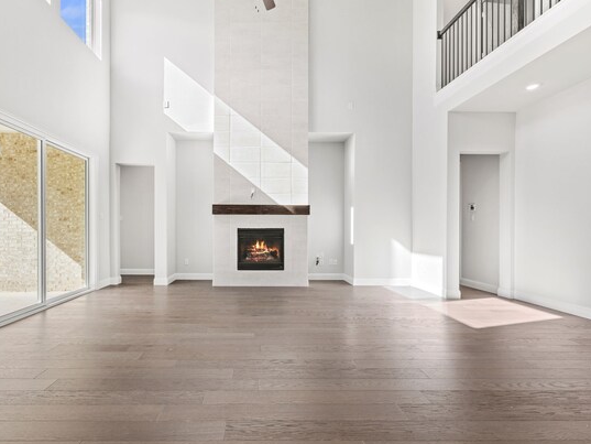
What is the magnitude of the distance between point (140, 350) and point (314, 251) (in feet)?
15.7

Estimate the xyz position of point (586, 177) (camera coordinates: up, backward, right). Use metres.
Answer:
(0.51, -4.65, 3.36)

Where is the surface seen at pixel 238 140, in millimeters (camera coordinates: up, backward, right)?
(1409, -6681, -999)

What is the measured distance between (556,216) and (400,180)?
2.51 metres

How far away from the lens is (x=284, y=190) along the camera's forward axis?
22.2 feet

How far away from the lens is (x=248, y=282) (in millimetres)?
6711

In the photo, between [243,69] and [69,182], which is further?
[243,69]

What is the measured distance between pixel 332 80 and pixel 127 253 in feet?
17.1

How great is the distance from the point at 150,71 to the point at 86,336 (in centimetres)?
497

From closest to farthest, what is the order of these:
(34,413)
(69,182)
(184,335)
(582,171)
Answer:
(34,413)
(184,335)
(582,171)
(69,182)

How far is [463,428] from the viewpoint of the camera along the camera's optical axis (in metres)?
1.98

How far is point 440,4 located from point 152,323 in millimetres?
6180

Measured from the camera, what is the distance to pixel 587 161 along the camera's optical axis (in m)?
4.65

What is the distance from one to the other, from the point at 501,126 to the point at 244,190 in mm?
4061

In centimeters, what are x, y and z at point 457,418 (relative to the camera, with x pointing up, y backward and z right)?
(-104, -208, 85)

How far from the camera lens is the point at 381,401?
88.7 inches

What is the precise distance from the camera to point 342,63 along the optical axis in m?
6.92

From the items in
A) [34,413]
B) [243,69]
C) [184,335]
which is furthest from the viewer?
[243,69]

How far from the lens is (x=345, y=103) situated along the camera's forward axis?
273 inches

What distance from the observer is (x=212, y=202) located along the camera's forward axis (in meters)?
7.24

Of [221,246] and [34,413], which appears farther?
[221,246]

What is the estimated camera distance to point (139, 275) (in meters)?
7.66

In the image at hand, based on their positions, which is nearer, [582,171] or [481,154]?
[582,171]
